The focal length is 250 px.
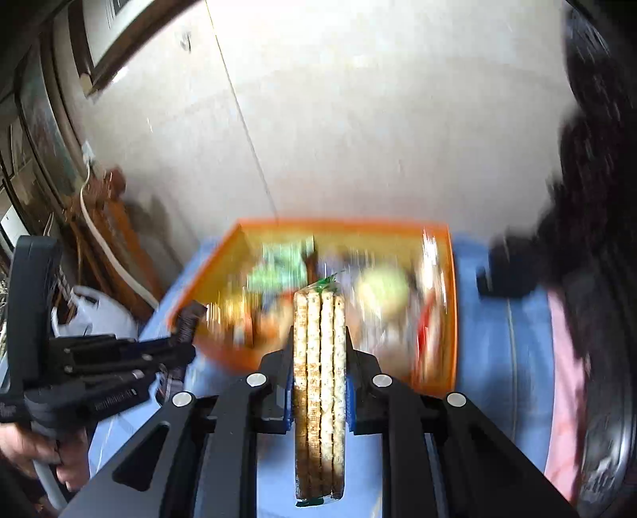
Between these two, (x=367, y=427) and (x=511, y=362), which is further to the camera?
(x=511, y=362)

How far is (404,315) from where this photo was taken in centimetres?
24.5

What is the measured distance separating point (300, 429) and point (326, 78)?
13.77 inches

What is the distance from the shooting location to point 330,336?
8.9cm

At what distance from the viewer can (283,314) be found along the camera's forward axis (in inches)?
11.18

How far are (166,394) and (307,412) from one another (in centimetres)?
15.8

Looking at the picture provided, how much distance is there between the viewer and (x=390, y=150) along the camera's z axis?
0.301 metres

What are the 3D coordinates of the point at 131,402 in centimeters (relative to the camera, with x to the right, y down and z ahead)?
(-11.5, 8.1, 10.1)

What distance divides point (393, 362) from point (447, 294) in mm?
93

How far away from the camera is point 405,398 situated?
2.53 inches

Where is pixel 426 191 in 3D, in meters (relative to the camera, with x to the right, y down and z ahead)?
(0.158, -0.116, 0.329)

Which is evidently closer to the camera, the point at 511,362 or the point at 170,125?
the point at 511,362

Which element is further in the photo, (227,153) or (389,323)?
(227,153)

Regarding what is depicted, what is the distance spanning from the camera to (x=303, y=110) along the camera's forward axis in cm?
29.1

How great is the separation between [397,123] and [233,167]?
29.1 centimetres

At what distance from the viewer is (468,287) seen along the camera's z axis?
1.123ft

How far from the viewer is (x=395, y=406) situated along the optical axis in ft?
0.202

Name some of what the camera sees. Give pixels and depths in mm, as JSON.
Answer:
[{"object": "chocolate bar", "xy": [320, 398], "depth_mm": 79}, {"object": "box", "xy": [450, 319], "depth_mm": 215}]
